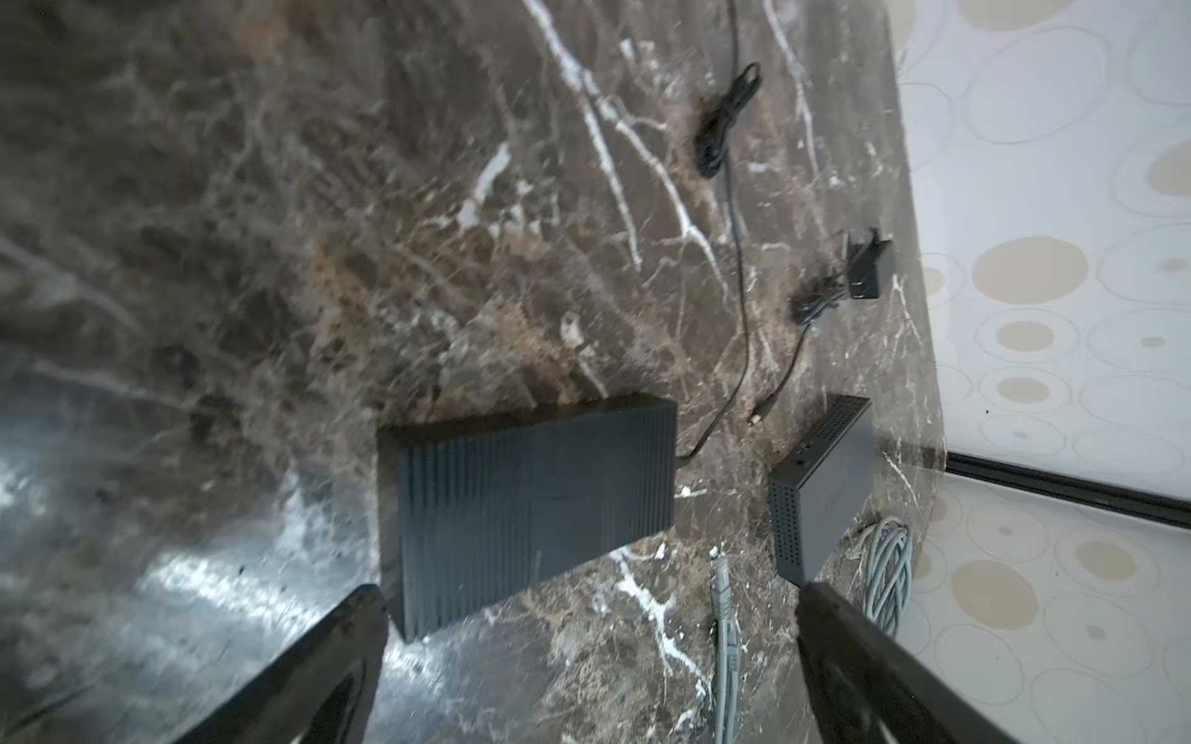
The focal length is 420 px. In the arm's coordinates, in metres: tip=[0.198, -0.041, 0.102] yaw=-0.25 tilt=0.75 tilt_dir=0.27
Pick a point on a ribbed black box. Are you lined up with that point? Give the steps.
Ribbed black box: at (510, 497)
Where the gripper would land, going straight down: (459, 503)
Error right in the picture ≈ 0.020 m
Error up in the picture ≈ -0.003 m
Picture right, in the arm's axes = (cos(yaw), sin(yaw)) = (cos(-0.25), sin(-0.25)) = (0.969, -0.247)
Picture up, in the arm's axes = (-sin(yaw), cos(yaw)) = (0.247, 0.969)
Move = error right × picture right + error up × picture up = 0.020 × (0.969, -0.247) + (-0.003) × (0.247, 0.969) = (0.019, -0.008) m
Target = tip + move = (0.198, -0.041) + (0.019, -0.008) = (0.217, -0.049) m
Distance to move = √(0.019² + (-0.008)²) = 0.021 m
Lined up (within 0.02 m)? 0.021 ≥ 0.02, so no
